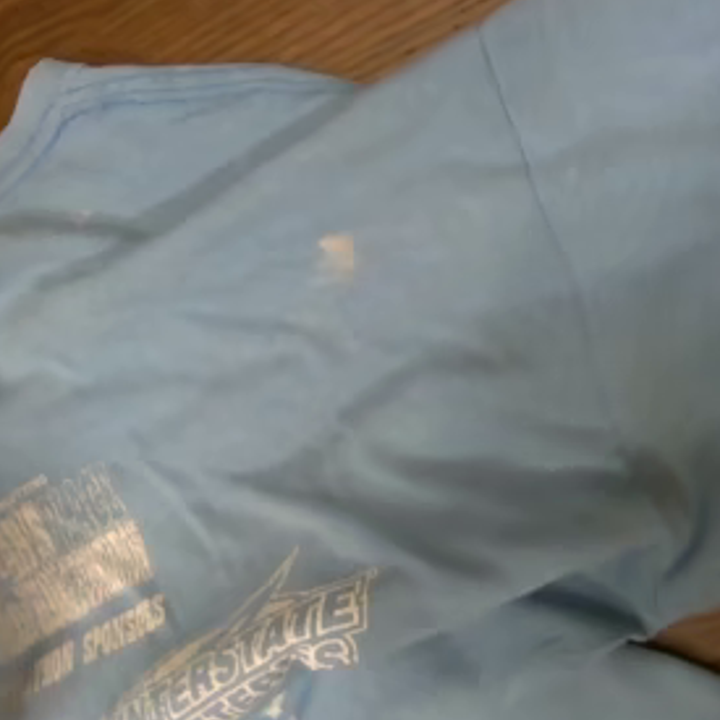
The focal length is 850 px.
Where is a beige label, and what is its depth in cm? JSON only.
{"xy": [58, 556], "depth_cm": 33.6}
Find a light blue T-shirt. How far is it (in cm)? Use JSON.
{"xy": [339, 391], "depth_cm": 29.4}
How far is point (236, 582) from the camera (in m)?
0.31
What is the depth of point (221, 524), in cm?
31.3
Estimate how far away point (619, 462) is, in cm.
26.8
